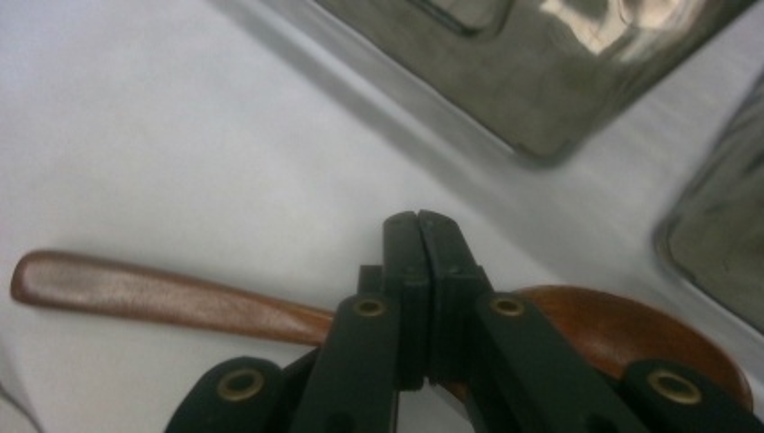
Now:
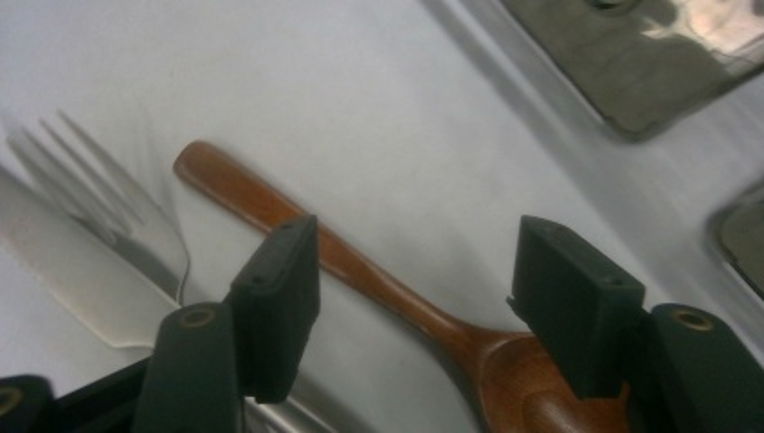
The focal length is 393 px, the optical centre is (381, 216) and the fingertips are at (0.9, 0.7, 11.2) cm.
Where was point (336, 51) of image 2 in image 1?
[193, 136]
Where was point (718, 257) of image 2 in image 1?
[674, 276]
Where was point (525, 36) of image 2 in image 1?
[406, 73]
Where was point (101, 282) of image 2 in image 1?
out of view
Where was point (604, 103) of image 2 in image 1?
[509, 131]
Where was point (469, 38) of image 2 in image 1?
[345, 89]
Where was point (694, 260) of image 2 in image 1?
[648, 283]
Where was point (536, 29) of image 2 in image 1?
[414, 65]
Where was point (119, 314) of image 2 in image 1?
out of view
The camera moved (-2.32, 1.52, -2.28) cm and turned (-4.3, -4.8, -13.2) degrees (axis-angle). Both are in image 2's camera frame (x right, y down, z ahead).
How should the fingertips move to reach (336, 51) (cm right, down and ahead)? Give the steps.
In image 1: (193, 136)
Lens distortion: small
Without the rotation = (193, 136) rotated by (4.3, 4.8, 13.2) degrees = (254, 71)
Shift in x = 254 - 336 = -82 px
Pixels from centre = 254 - 381 = -127 px
Depth = (focal length * move right - pixels from centre * move ahead) / shift = (393 * (-2.32) - (-127) * (-2.28)) / (-82) = (-911.76 - 289.56) / (-82) = -1201.32 / (-82) = 14.7 cm
Right of the camera = (x - centre x) * depth / focal length = (336 - 381) * 14.7 / 393 = -1.7 cm
Down from the camera = (y - centre y) * depth / focal length = (51 - 216) * 14.7 / 393 = -6.2 cm
Offset = (right, down, depth) - fingertips = (-1.7, -6.2, 14.7) - (0.9, 0.7, 11.2) = (-2.6, -6.9, 3.5) cm
Is that point where the fingertips would close? no
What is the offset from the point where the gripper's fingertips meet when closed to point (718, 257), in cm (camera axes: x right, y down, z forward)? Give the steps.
In image 1: (674, 276)
Lens distortion: small
Without the rotation = (674, 276) rotated by (4.3, 4.8, 13.2) degrees = (703, 322)
Shift in y = 322 - 257 = 65 px
Pixels from centre = 322 - 216 = 106 px
Depth = (focal length * move down - pixels from centre * move ahead) / shift = (393 * 1.52 - 106 * (-2.28)) / 65 = (597.36 - (-241.68)) / 65 = 839.04 / 65 = 12.9 cm
Right of the camera = (x - centre x) * depth / focal length = (718 - 381) * 12.9 / 393 = 11.1 cm
Down from the camera = (y - centre y) * depth / focal length = (257 - 216) * 12.9 / 393 = 1.3 cm
Offset = (right, down, depth) - fingertips = (11.1, 1.3, 12.9) - (0.9, 0.7, 11.2) = (10.2, 0.6, 1.7) cm
Is that point where the fingertips would close? no
